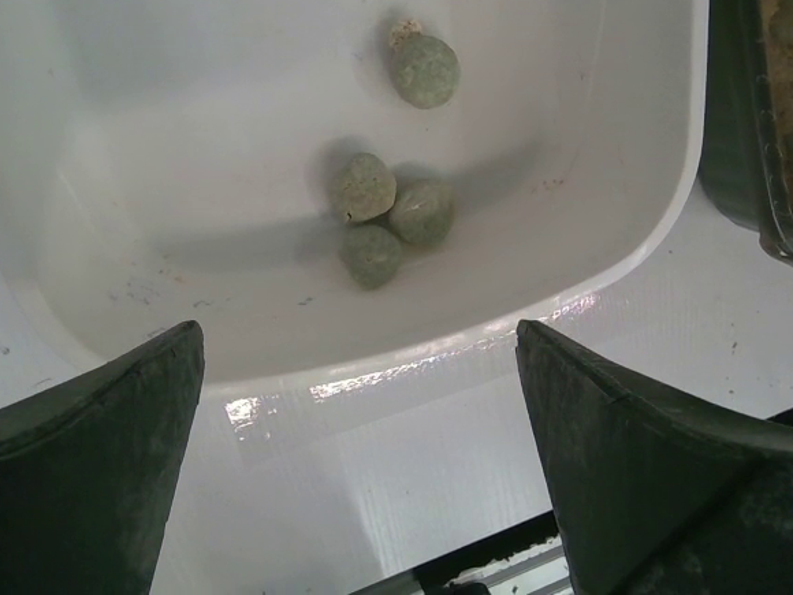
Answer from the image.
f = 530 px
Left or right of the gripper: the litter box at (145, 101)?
Left.
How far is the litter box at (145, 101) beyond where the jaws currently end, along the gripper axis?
12.8 cm.
